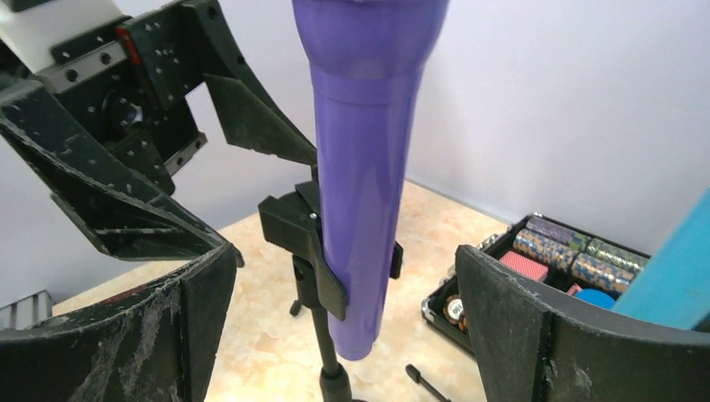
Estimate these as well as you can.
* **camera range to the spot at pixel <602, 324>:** 72 millimetres
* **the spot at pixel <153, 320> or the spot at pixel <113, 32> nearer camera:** the spot at pixel <153, 320>
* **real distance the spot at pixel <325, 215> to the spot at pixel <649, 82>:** 510 millimetres
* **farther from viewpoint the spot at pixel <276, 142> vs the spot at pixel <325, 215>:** the spot at pixel <276, 142>
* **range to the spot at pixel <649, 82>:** 450 millimetres
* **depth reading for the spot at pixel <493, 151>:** 671 millimetres
